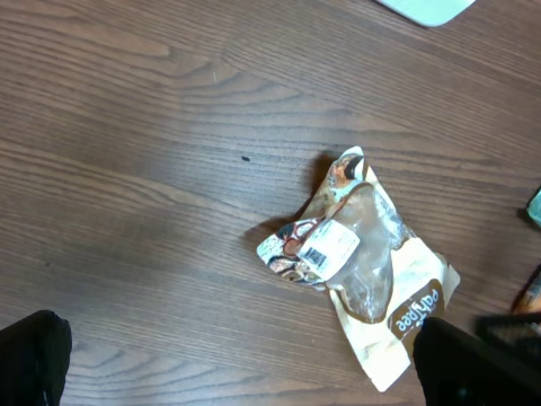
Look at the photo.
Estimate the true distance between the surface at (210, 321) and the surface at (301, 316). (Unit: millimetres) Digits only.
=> 94
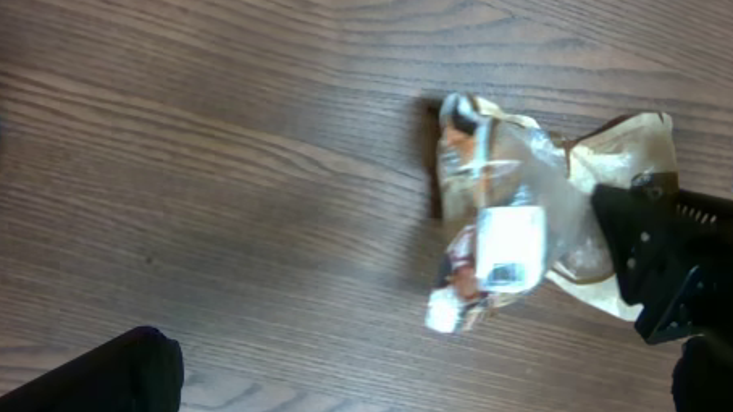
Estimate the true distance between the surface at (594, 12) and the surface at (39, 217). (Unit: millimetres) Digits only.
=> 384
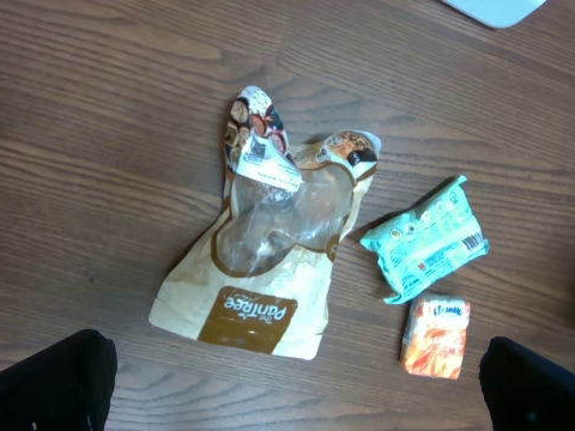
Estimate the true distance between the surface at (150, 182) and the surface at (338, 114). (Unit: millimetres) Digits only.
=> 176
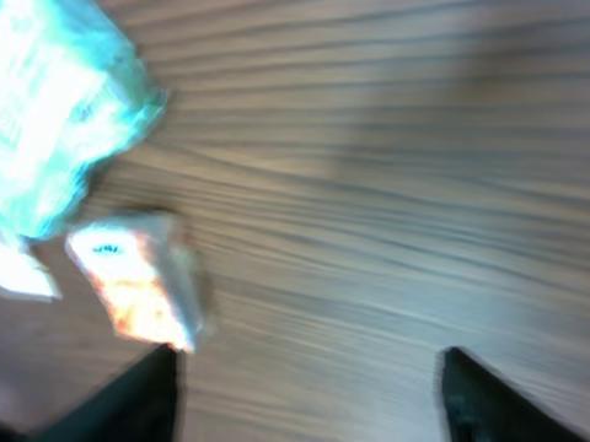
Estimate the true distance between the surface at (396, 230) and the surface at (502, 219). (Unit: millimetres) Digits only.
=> 41
